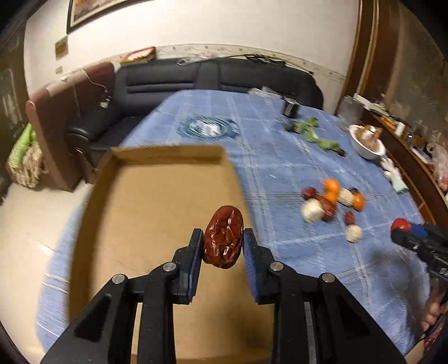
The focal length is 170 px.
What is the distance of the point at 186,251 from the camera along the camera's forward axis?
92 mm

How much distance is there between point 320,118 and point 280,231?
1.856ft

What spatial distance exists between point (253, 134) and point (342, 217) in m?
0.280

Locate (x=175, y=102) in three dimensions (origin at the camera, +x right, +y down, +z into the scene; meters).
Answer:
(-0.157, -0.287, 0.511)

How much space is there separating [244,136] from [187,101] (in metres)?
0.274

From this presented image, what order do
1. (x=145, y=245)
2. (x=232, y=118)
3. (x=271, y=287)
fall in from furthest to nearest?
(x=232, y=118)
(x=145, y=245)
(x=271, y=287)

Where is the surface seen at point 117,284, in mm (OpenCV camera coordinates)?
(-49, 45, 60)

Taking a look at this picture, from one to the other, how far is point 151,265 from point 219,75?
1.341m

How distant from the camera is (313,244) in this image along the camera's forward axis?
0.712 feet

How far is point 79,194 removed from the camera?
1.113 meters

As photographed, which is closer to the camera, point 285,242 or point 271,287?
point 271,287

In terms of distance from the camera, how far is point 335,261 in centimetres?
19.6

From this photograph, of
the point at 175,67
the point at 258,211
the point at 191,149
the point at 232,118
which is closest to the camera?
the point at 258,211

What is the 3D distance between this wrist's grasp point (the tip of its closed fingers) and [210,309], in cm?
9.5

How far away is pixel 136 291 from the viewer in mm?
63

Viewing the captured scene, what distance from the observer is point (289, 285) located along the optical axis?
62 millimetres

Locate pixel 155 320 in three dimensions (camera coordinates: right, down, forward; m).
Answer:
(-0.024, 0.047, 0.044)

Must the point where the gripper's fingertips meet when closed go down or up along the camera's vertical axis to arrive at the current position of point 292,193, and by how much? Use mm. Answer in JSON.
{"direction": "up", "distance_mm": 26}

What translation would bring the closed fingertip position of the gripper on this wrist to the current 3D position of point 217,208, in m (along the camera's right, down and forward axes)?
(-0.009, -0.007, 0.113)

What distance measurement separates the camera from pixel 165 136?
0.364 metres

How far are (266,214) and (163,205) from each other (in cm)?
15.0

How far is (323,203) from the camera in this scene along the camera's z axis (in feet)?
0.789

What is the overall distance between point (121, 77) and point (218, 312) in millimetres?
1710

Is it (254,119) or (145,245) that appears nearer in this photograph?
(145,245)

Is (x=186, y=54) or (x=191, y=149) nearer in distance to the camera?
(x=191, y=149)

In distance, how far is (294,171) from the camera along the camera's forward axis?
1.051 ft

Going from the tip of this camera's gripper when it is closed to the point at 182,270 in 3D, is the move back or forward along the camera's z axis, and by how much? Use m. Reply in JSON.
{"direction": "back", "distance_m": 0.054}
